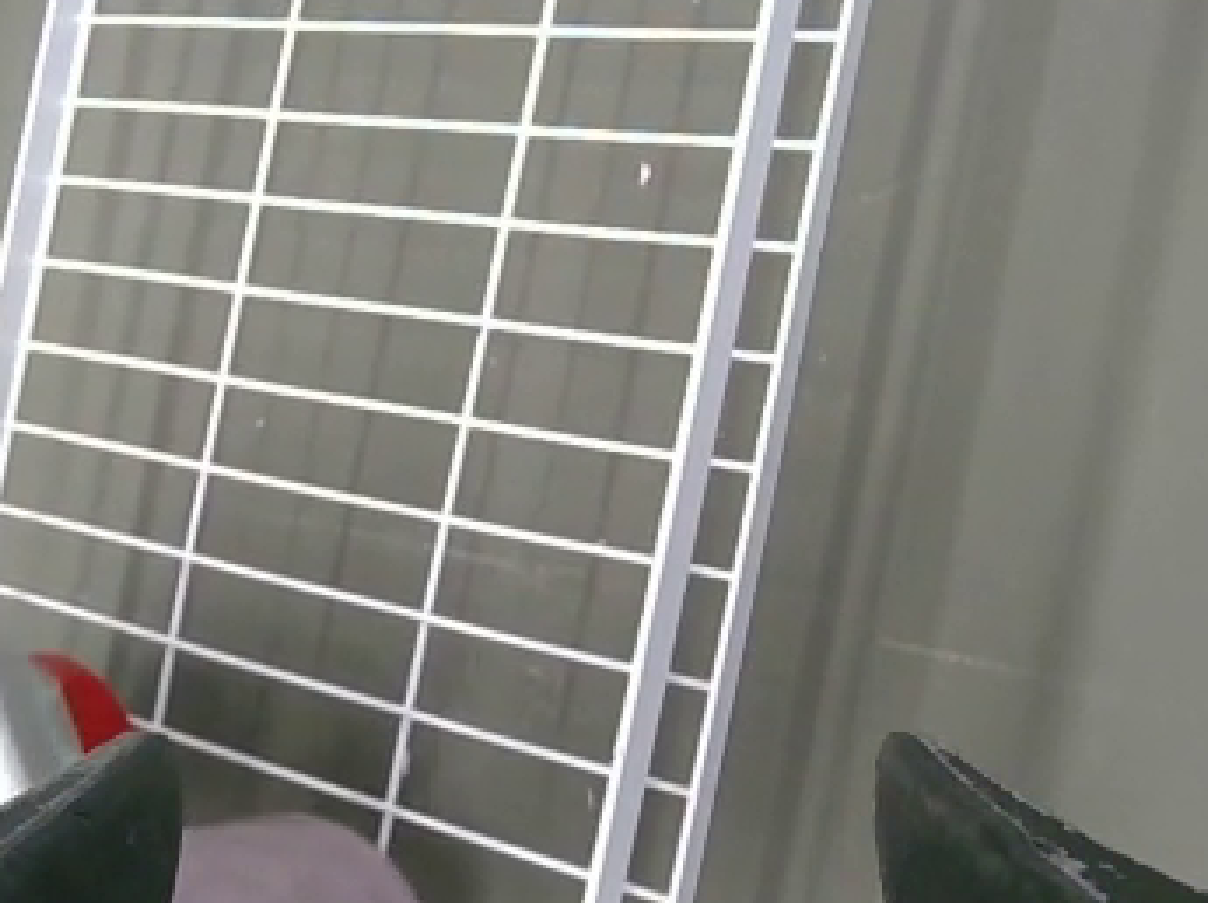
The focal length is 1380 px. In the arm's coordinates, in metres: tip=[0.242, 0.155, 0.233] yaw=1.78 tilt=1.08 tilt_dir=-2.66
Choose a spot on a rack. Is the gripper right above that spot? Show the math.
Rack: at (425, 197)
Going straight down, the gripper lands at: (925, 774)
Offset right in the picture ≈ -0.145 m
Offset up in the picture ≈ 0.177 m
Picture right, in the arm's axes = (cos(yaw), sin(yaw)) = (cos(1.78), sin(1.78)) = (-0.208, 0.978)
Picture up, in the arm's axes = (-sin(yaw), cos(yaw)) = (-0.978, -0.208)
Move = offset right * picture right + offset up * picture up = -0.145 * (-0.208, 0.978) + 0.177 * (-0.978, -0.208) = (-0.143, -0.179) m
Target = tip + move = (0.242, 0.155) + (-0.143, -0.179) = (0.099, -0.024) m
Distance to move = sqrt((-0.143)^2 + (-0.179)^2) = 0.229 m
Lined up (within 0.02 m)? 0.229 >= 0.02, so no
